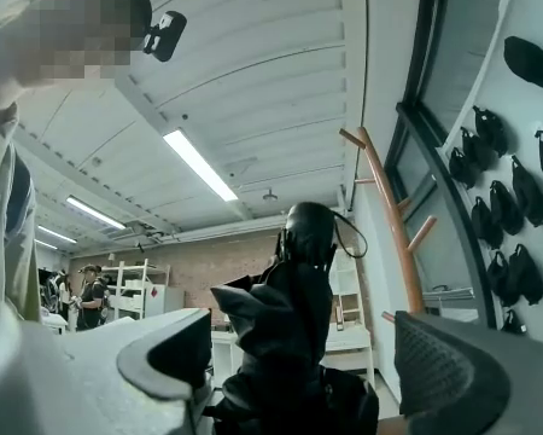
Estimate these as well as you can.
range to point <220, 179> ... 2.0 m
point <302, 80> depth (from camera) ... 1.4 m
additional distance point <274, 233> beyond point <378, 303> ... 1.6 m
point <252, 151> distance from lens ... 2.2 m
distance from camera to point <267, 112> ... 1.7 m
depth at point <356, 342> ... 1.7 m
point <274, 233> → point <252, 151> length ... 1.7 m
